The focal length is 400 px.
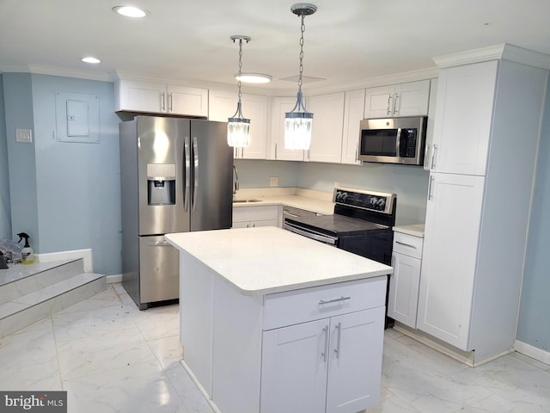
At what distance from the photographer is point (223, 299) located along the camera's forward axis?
2129mm

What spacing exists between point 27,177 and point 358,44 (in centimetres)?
326

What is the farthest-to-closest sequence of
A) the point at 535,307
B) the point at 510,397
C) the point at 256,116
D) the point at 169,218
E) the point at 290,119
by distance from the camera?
the point at 256,116 → the point at 169,218 → the point at 535,307 → the point at 510,397 → the point at 290,119

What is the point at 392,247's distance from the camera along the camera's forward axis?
11.1 feet

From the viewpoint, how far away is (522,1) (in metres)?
1.76

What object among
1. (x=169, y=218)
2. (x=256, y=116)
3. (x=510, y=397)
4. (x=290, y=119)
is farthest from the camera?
(x=256, y=116)

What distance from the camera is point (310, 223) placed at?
138 inches

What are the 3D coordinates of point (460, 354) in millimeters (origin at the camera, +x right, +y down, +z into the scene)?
(1369, 1096, 2973)

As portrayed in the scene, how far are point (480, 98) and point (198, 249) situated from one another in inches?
82.3

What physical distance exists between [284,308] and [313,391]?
0.48 meters

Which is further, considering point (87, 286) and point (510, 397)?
point (87, 286)

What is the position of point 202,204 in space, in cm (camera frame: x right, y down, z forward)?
(-69, -2, 384)

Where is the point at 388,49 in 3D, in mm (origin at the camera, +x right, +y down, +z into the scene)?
(760, -1047, 2686)

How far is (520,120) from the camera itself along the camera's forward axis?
9.11 ft

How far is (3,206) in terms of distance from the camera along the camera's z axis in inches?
153

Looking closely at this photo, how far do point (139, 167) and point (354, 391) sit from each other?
2494 mm

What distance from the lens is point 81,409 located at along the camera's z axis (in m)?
2.26

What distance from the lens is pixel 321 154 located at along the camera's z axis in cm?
441

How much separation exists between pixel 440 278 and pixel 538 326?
83 centimetres

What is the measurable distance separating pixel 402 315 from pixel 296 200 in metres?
1.99

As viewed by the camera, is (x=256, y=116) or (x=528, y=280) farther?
(x=256, y=116)

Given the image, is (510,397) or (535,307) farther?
(535,307)

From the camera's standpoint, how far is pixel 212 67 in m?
3.44
